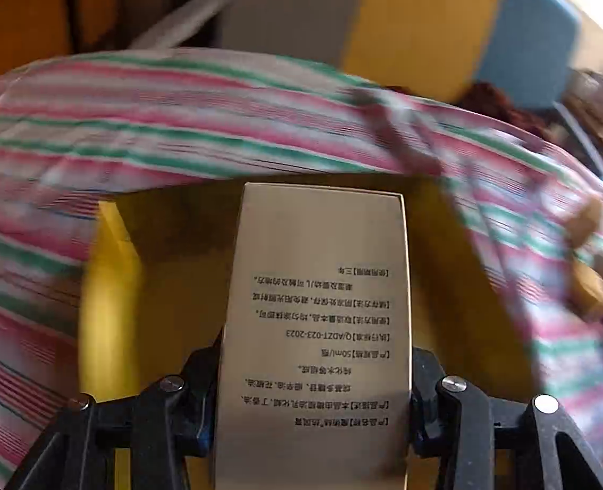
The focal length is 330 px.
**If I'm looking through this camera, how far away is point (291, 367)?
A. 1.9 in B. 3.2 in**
B

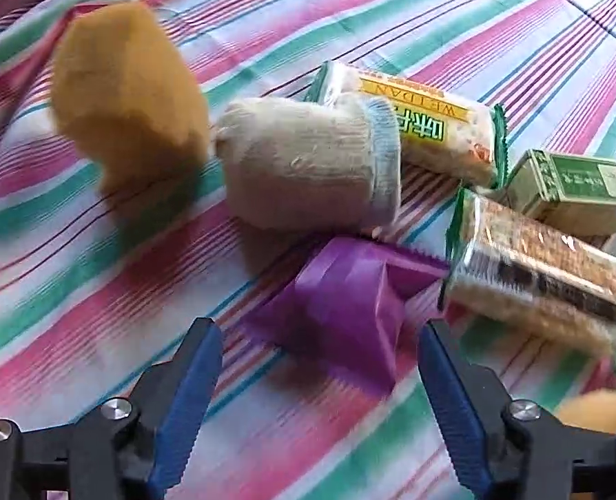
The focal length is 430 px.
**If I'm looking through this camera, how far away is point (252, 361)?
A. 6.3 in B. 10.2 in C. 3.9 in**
A

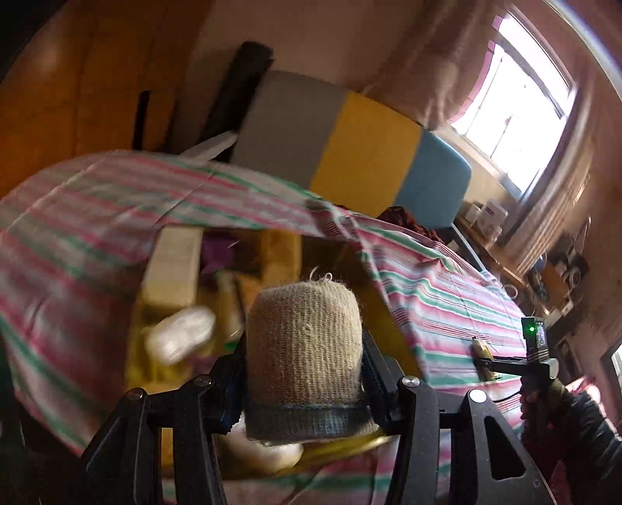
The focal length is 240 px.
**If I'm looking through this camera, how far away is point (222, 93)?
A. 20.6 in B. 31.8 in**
B

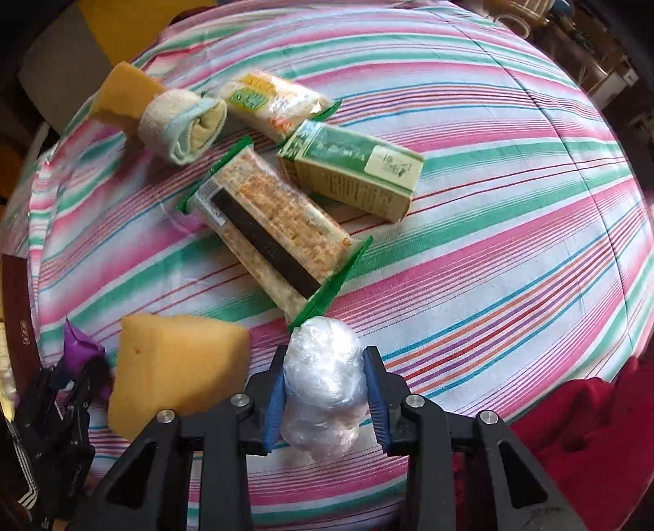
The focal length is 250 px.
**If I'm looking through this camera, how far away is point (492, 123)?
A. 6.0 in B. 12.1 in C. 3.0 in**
A

